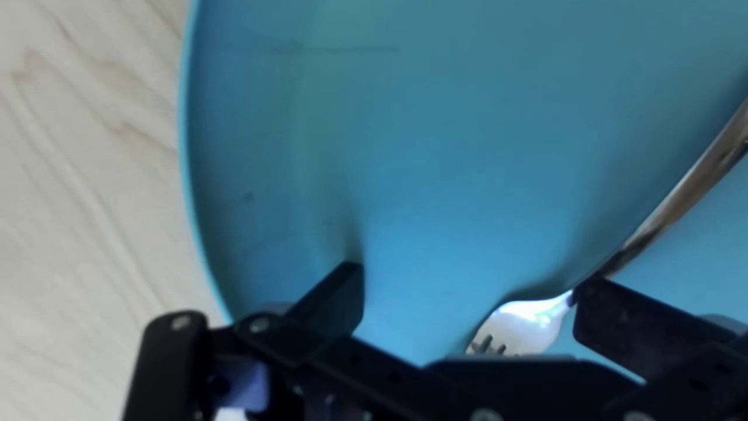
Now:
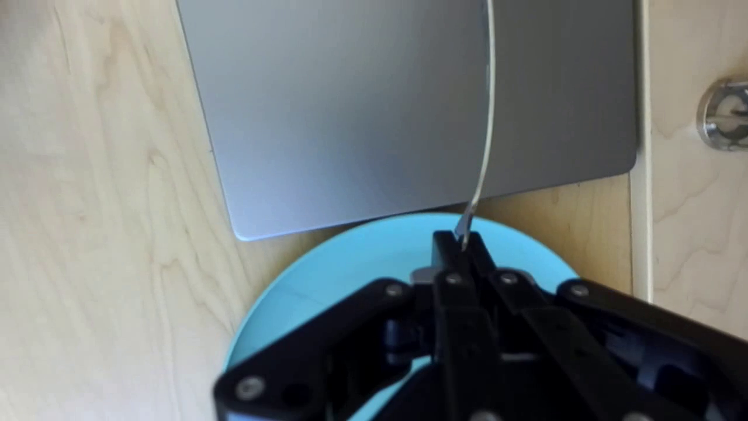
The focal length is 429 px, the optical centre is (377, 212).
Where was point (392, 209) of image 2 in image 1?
out of view
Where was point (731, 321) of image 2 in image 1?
out of view
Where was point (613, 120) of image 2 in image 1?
out of view
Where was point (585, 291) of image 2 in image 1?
on the gripper
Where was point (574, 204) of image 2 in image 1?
out of view
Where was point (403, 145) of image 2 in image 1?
out of view
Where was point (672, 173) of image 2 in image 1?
out of view
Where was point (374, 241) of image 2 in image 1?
out of view
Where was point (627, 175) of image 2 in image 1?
out of view
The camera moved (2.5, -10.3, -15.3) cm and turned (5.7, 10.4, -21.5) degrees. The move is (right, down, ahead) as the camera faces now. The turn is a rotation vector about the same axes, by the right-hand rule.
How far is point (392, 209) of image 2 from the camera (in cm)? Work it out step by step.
In image 1: out of view, so can't triangulate
Estimated depth ≈ 25.6 cm
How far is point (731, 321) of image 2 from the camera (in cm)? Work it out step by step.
In image 1: out of view, so can't triangulate
Estimated depth ≈ 29.8 cm
